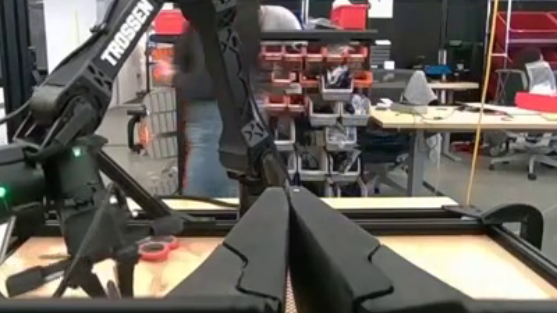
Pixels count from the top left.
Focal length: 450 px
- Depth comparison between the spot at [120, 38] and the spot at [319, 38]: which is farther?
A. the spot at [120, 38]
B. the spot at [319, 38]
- B.
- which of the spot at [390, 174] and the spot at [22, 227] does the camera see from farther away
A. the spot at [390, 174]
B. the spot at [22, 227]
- A.
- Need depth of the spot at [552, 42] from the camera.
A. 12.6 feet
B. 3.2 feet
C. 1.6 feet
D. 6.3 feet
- A.
